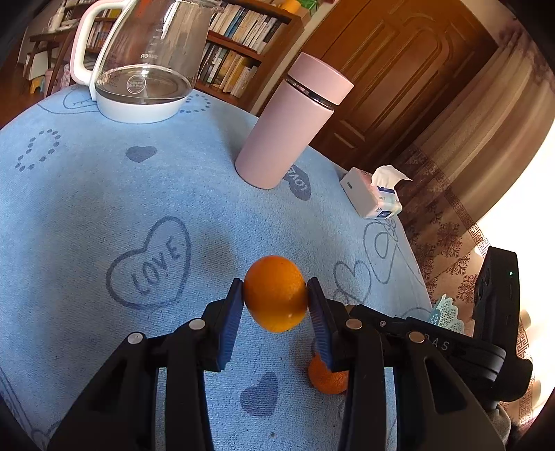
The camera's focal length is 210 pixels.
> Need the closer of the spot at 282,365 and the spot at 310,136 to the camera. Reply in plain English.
The spot at 282,365, it seems.
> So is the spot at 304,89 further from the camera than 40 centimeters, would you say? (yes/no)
no
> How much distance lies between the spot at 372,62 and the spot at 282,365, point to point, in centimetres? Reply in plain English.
My estimate is 129.3 centimeters.
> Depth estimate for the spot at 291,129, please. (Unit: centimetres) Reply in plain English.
Estimated at 20.0 centimeters.
